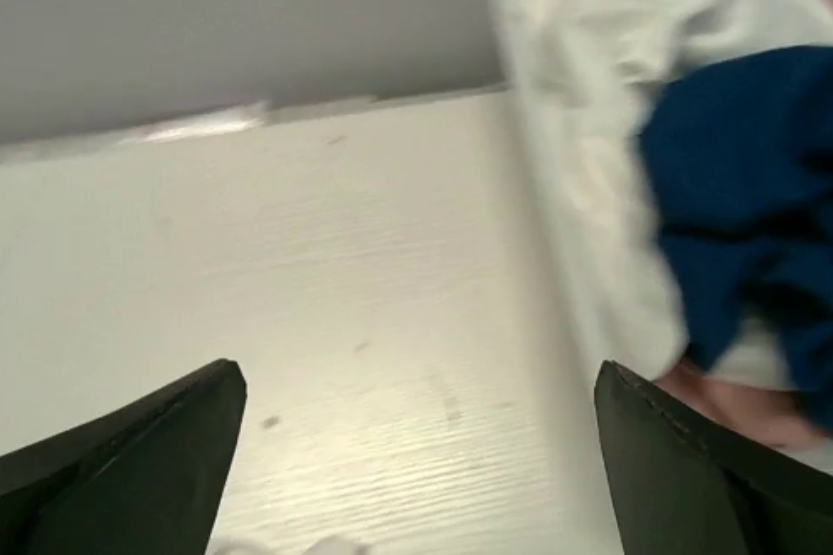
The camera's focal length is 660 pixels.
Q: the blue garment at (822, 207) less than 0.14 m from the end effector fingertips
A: No.
